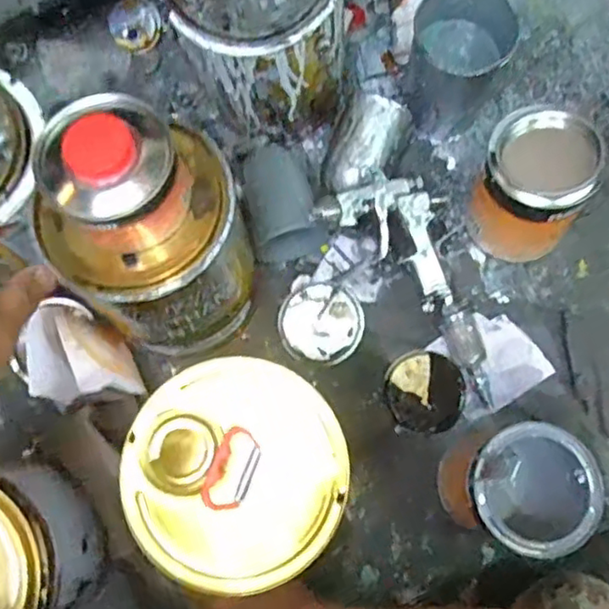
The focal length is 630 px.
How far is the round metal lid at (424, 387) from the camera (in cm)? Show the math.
Opposite edges: (424, 350), (424, 433)
Physical size: about 8.8 cm
Apparent size = 433 - 350 = 83 px
Depth = focal length * physical size / apparent size = 630 * 8.8 / 83 = 66.8 cm
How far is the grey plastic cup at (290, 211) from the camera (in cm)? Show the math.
Opposite edges: (267, 145), (295, 260)
Physical size: about 12.9 cm
Apparent size = sqrt((295 - 267)^2 + (260 - 145)^2) = 118 px
Depth = focal length * physical size / apparent size = 630 * 12.9 / 118 = 68.9 cm
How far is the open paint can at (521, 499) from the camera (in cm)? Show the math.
Opposite edges: (438, 490), (605, 490)
Physical size: about 15.6 cm
Apparent size = 605 - 438 = 167 px
Depth = focal length * physical size / apparent size = 630 * 15.6 / 167 = 58.9 cm
